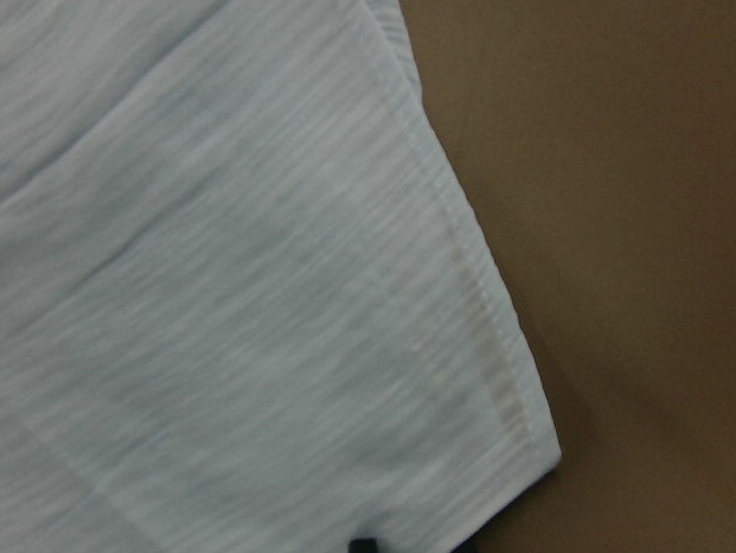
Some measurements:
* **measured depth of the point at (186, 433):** 14.5 centimeters.
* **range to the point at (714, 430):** 14.3 centimeters.
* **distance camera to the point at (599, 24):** 15.1 centimeters.
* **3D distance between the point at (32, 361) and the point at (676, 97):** 18.8 centimeters.
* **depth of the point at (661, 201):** 14.7 centimeters.
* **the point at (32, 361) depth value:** 14.7 centimeters.
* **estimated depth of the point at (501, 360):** 14.4 centimeters.
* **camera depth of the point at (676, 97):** 14.8 centimeters.
